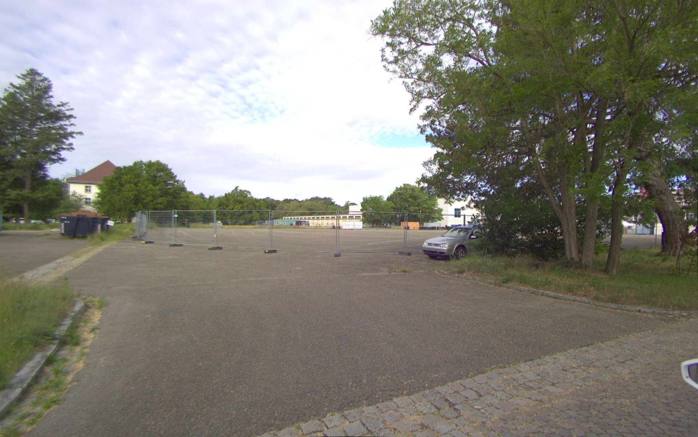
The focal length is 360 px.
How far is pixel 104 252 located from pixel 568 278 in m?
17.3

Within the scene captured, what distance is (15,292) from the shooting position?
5790 millimetres

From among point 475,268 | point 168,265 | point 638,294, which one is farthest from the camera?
point 168,265

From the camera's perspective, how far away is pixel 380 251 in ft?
58.3

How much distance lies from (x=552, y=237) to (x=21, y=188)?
98064mm

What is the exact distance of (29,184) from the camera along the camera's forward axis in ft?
231

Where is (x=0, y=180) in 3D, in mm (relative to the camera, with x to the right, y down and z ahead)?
(-67014, -7398, 68326)

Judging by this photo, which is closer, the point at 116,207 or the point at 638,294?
the point at 638,294

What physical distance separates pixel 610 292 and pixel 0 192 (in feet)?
313

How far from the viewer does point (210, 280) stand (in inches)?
349

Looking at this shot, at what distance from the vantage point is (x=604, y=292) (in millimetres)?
7548

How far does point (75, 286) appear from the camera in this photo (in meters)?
7.94

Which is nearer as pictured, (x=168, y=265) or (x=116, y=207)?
(x=168, y=265)

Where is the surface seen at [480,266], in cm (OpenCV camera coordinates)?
(383, 130, 1067)

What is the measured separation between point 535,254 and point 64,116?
92.7 m

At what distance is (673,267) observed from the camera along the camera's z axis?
10.2 meters

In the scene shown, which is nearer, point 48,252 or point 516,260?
point 516,260

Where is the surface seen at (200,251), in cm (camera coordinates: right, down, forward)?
(-697, 133, 1654)

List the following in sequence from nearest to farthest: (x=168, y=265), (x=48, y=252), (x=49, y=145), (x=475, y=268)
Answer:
(x=475, y=268) → (x=168, y=265) → (x=48, y=252) → (x=49, y=145)

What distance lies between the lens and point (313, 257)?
14.7 metres

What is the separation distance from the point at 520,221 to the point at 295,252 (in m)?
9.48

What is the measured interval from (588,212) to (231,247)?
15970mm

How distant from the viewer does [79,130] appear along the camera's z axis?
74039 mm
